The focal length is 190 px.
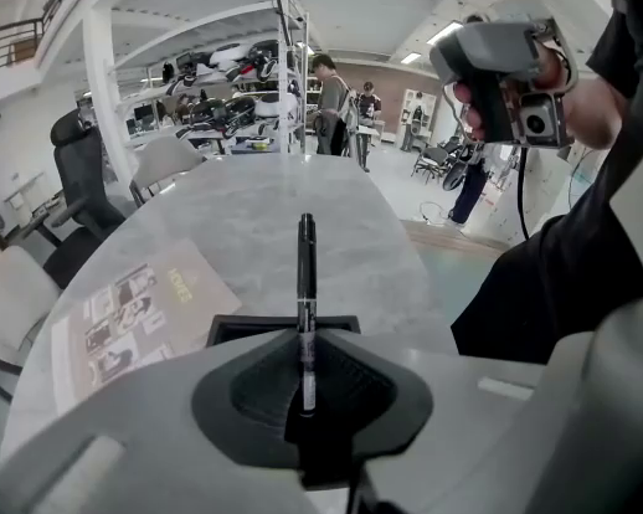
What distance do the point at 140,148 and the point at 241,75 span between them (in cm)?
85.3

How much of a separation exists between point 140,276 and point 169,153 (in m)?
1.309

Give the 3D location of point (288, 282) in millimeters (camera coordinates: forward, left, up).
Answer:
(281, 50, -39)

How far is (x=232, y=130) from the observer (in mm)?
1147

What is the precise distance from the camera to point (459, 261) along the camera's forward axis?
5.803 ft

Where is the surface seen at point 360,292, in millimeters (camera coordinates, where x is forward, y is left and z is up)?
(280, -59, -54)

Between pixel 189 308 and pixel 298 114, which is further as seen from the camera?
pixel 298 114

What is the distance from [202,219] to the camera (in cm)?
37.5

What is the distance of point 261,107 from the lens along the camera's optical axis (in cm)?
109.6

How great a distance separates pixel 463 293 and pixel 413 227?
96.2 centimetres

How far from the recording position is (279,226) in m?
0.375

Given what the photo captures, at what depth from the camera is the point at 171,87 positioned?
821 mm

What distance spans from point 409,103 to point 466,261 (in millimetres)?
4797

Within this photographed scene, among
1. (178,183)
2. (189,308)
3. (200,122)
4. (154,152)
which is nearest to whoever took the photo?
(189,308)

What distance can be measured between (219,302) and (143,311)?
0.347ft

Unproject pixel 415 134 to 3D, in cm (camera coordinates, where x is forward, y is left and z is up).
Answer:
(409.3, -253.5, 315.0)

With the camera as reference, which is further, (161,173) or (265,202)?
(161,173)

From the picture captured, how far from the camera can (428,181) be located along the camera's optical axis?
328.5 cm

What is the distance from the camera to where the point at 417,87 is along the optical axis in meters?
3.709

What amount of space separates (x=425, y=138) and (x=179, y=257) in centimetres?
578.9

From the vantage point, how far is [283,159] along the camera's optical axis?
698 millimetres

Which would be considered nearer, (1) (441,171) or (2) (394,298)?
(2) (394,298)

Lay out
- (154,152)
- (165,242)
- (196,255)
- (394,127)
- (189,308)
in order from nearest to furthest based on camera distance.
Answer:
(189,308) → (196,255) → (165,242) → (154,152) → (394,127)
